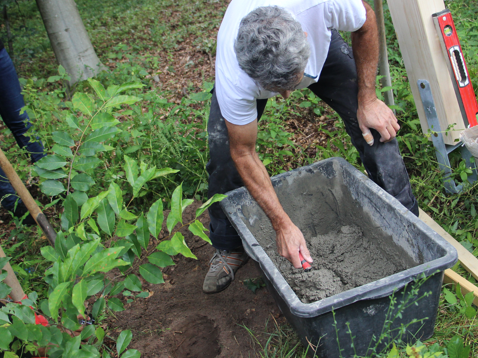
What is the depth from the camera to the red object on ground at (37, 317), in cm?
161.9
